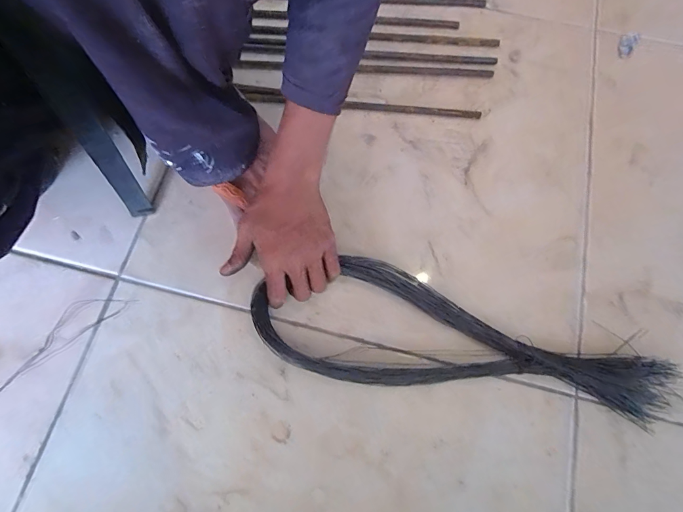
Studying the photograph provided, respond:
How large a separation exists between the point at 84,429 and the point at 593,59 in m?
0.760

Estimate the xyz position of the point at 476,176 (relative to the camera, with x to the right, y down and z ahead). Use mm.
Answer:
(165, -97, 453)

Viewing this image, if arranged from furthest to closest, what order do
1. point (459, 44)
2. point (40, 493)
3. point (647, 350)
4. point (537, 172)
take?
1. point (459, 44)
2. point (537, 172)
3. point (647, 350)
4. point (40, 493)

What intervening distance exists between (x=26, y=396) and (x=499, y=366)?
0.465 m

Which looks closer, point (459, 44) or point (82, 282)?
point (82, 282)

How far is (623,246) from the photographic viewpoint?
43.1 centimetres

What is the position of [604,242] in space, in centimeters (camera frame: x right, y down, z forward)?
(30.3, -1.5, 43.1)

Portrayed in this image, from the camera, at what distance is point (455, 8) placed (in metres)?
0.525

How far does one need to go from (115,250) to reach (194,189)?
112 mm

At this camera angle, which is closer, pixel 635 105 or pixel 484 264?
pixel 484 264

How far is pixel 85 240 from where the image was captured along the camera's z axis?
42.0cm

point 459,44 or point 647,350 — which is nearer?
point 647,350

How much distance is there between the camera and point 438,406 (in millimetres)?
373

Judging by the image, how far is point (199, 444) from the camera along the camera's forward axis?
1.163 ft

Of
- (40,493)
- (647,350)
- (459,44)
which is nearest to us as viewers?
(40,493)

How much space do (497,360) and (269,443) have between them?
0.775ft

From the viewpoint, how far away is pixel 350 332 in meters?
0.394

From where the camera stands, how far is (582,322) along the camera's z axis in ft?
1.309

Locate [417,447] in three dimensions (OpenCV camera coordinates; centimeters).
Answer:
(7.4, 18.6, 36.4)

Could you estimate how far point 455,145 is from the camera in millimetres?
467

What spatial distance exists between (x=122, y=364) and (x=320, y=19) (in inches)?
14.64

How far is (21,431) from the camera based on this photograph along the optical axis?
0.352 metres

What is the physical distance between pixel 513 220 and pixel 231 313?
0.340m
